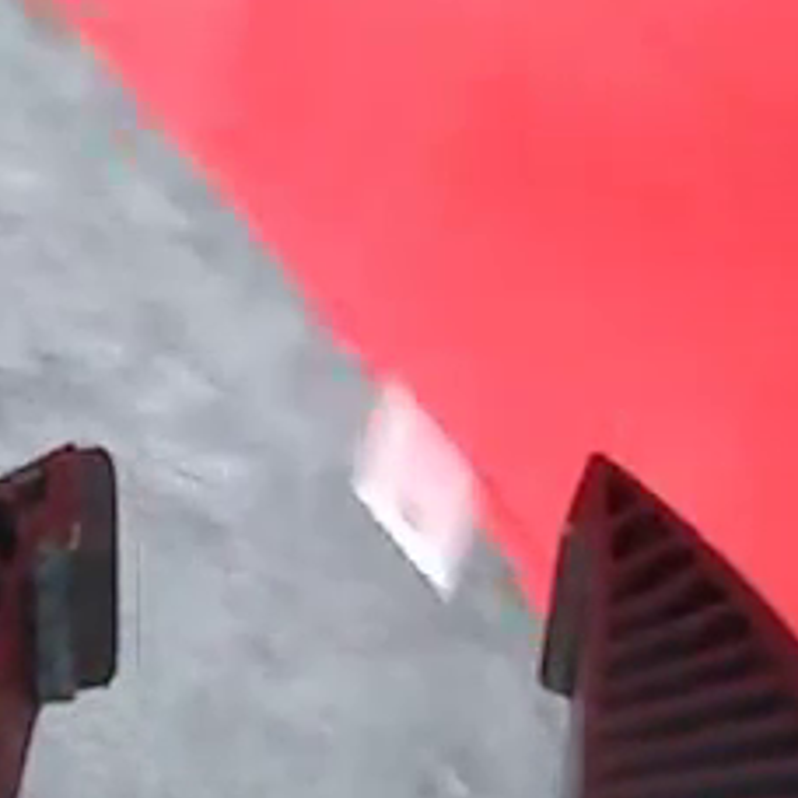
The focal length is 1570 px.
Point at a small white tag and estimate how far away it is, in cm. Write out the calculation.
Position in the image: (418, 481)
Edge pixels: (378, 523), (461, 454)
Size in pixels = √((461 - 378)² + (523 - 454)²) = 108 px
Real size ≈ 1.4 cm
Depth = focal length × real size / size in pixels = 1570 × 1.4 / 108 = 20.4 cm
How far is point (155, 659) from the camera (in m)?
0.217
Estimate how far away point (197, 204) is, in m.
0.184
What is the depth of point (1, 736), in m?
0.109
